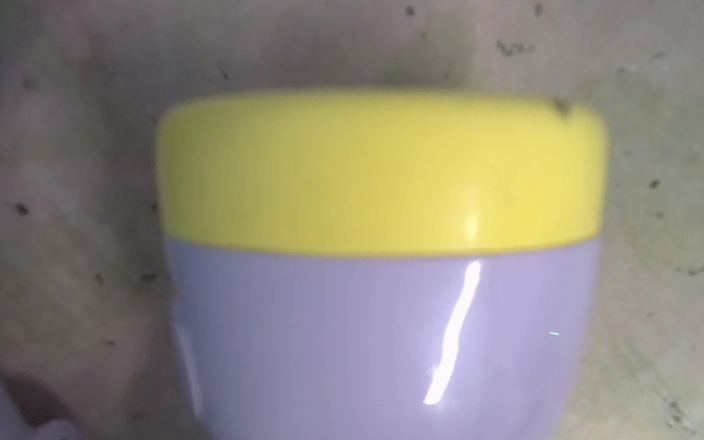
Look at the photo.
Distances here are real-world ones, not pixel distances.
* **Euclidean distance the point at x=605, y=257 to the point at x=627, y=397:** 2.5 cm.
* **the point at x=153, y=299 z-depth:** 7.9 cm.
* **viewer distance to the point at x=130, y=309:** 7.8 cm.
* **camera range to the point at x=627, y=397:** 8.7 cm.
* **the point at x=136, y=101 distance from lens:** 7.7 cm.
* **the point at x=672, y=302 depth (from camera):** 8.6 cm.
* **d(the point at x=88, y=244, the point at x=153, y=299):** 1.1 cm.
